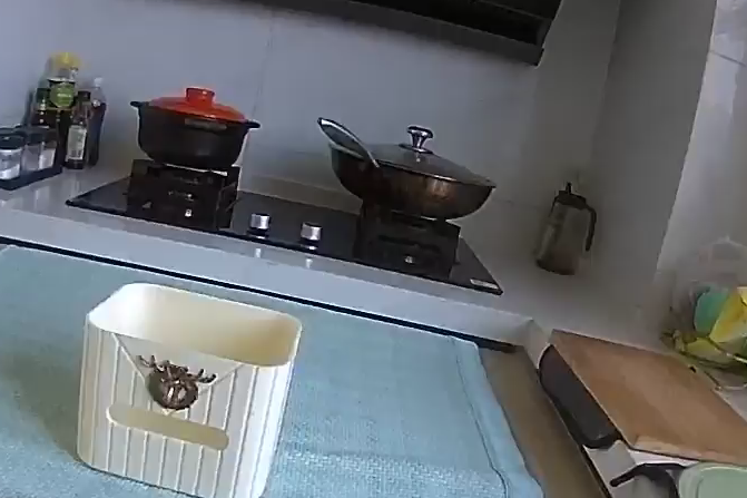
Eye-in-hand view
Would the cream utensil holder at [184, 376] be too wide for fingers opened to 2.9 inches?
[a] No [b] Yes
Answer: [b] Yes
quick one: does the cream utensil holder at [184, 376] move right or left to get to the wooden board at [667, 410]?
[a] right [b] left
Answer: [a] right
